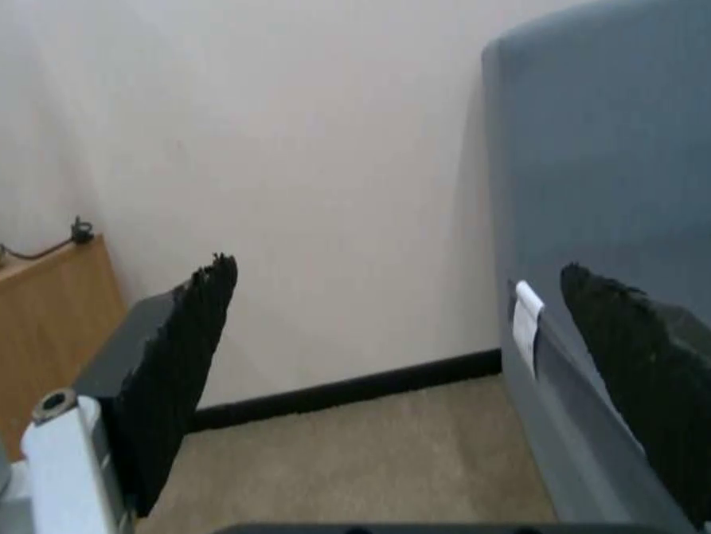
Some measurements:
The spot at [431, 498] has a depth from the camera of 698 millimetres.
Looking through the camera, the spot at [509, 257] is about 724 millimetres away.
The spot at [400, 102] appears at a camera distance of 803 millimetres.
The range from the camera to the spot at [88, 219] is 888 millimetres.
